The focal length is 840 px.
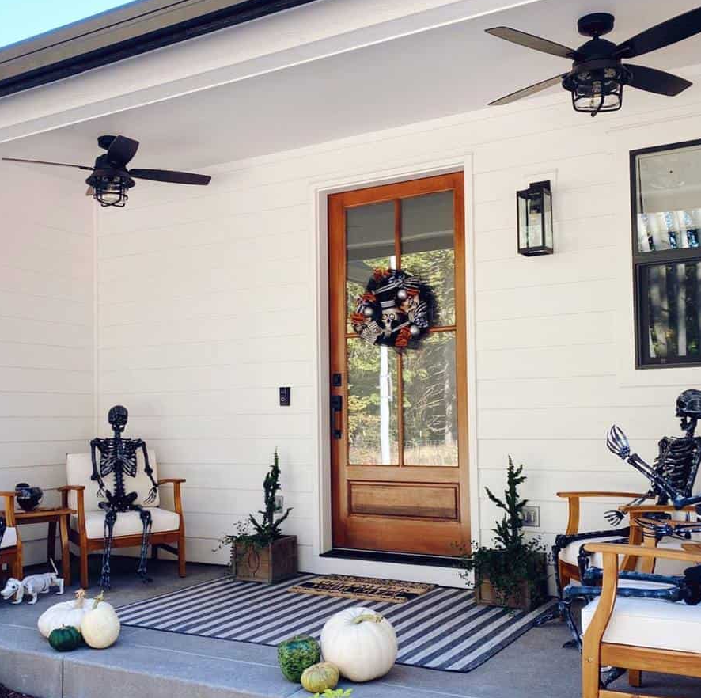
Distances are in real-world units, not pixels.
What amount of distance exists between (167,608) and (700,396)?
2.91 metres

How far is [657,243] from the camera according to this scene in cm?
440

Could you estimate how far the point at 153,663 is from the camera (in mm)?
3461

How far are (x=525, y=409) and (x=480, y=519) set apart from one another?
69cm

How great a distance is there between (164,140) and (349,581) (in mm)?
2955

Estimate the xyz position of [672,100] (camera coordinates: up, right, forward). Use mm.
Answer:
(1295, 1680, 4381)

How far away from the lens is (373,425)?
5.40 m

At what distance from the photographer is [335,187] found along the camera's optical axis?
5492 millimetres

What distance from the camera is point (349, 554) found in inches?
209

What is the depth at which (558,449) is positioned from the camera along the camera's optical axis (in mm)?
4588

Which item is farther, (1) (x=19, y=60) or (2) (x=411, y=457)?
(2) (x=411, y=457)

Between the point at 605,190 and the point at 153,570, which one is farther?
the point at 153,570

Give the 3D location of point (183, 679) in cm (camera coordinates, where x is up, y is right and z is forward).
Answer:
(-128, -65, 326)

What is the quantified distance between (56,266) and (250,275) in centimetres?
148

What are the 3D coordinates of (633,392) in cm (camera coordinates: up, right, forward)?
(-23, 148, 438)

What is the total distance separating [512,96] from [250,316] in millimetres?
2596

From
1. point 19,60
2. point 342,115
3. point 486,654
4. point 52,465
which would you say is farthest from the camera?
point 52,465

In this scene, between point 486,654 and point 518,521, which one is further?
point 518,521

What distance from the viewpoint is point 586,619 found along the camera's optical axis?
267cm

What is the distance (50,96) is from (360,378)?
2462 mm

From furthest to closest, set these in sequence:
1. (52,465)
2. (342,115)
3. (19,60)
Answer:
(52,465) > (342,115) > (19,60)

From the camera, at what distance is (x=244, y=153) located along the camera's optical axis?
566 cm

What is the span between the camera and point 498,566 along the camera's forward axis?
4.33 metres
